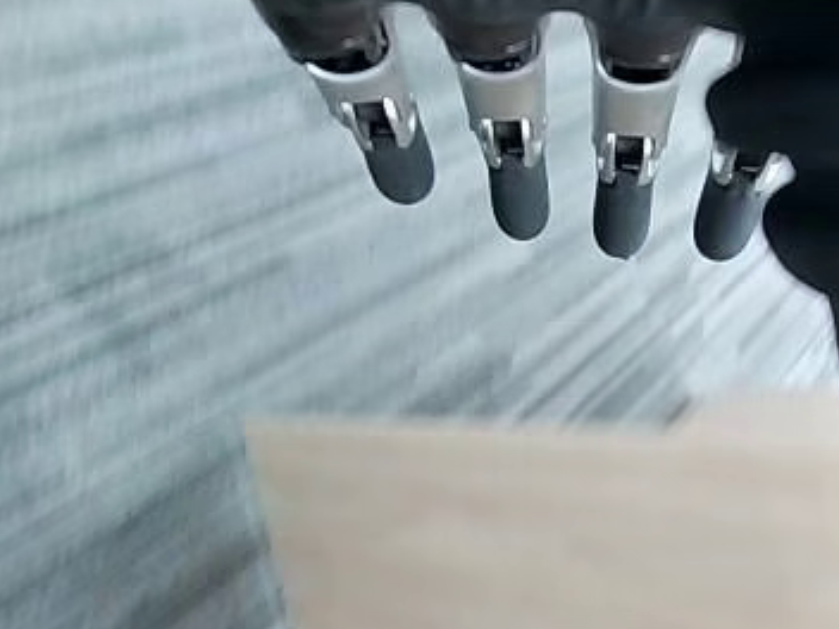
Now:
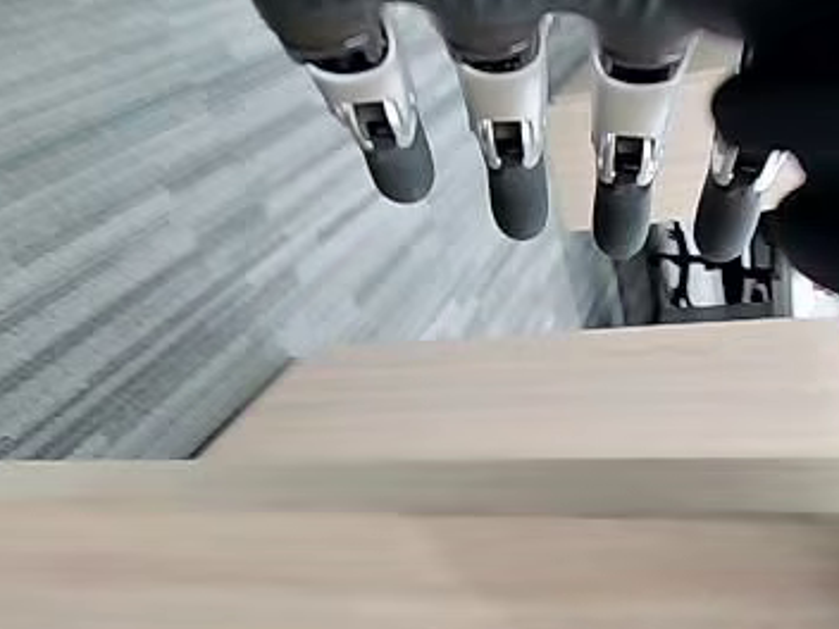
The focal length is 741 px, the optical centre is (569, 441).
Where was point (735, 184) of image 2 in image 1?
on the gripper
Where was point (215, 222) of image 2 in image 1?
[669, 290]
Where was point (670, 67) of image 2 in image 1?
on the gripper
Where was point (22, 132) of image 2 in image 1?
[571, 229]
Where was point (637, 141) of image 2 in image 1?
on the gripper
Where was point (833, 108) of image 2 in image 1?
on the gripper
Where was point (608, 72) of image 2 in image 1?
on the gripper
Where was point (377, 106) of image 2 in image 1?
on the gripper
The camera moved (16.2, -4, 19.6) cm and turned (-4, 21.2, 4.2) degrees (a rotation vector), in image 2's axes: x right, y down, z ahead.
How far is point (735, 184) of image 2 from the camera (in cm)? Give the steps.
In image 1: it moves with the camera, so can't triangulate
Estimated depth ~ 15.9 cm
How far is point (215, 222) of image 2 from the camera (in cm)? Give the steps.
In image 1: (669, 290)
Lens distortion: small
With the camera's turn undone = (669, 290) rotated by (4, -21.2, -4.2) degrees = (376, 234)
Disparity in x = 376 - 215 = 161 px
Pixels from centre = 376 - 569 = -193 px
Depth = (focal length * move right - pixels from centre * move ahead) / disparity = (741 * 16.2 - (-193) * 19.6) / 161 = (12004.2 - (-3782.8)) / 161 = 15787 / 161 = 98.1 cm
